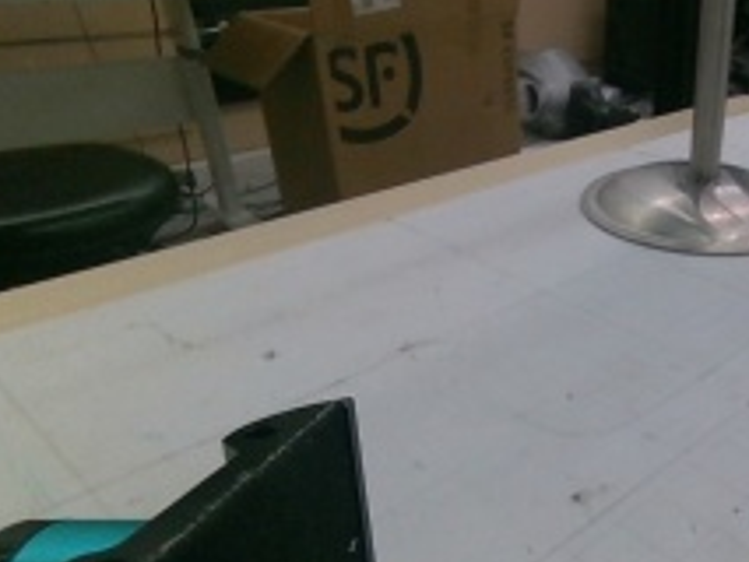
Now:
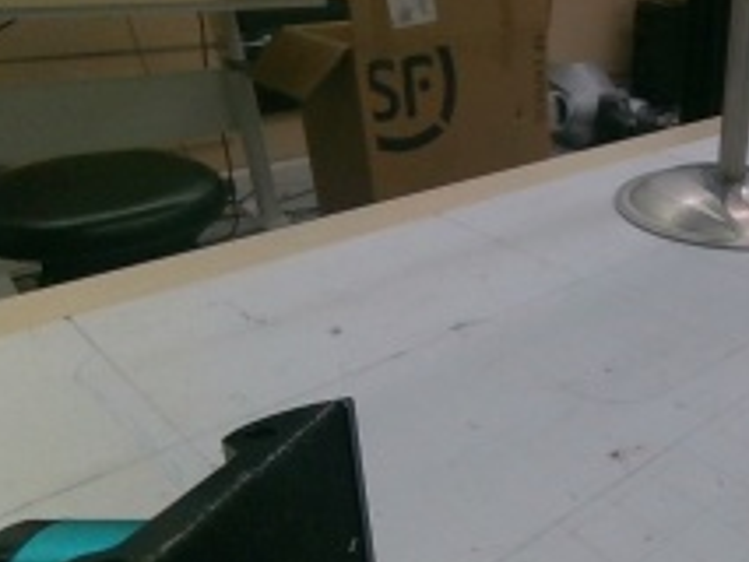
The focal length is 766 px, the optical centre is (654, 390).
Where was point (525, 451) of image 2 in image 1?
[476, 495]
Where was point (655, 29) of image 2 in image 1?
[627, 15]
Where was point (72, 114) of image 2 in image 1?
[15, 104]
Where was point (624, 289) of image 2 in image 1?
[589, 302]
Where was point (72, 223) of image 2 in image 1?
[9, 222]
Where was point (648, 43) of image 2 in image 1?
[621, 30]
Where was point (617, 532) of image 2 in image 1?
out of view
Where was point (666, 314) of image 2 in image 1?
[634, 329]
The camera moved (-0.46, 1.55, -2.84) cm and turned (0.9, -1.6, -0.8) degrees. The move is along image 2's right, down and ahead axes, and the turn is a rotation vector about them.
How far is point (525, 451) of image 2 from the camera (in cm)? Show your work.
Match in image 1: (476, 495)
Lens distortion: small
Without the rotation = (476, 495) rotated by (-0.9, 1.6, 0.8) degrees = (497, 504)
Shift in y = 504 - 451 = 53 px
Pixels from centre = 504 - 390 = 114 px
Depth = (focal length × move down - pixels from centre × move ahead) / shift = (766 × 1.55 - 114 × (-2.84)) / 53 = (1187.3 - (-323.76)) / 53 = 1511.06 / 53 = 28.5 cm
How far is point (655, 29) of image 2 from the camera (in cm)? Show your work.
Match in image 1: (627, 15)
Lens distortion: small
Without the rotation = (627, 15) rotated by (-0.9, 1.6, 0.8) degrees = (654, 30)
Shift in x = 654 - 655 = -1 px, too small to triangulate
Depth ≈ 302.3 cm
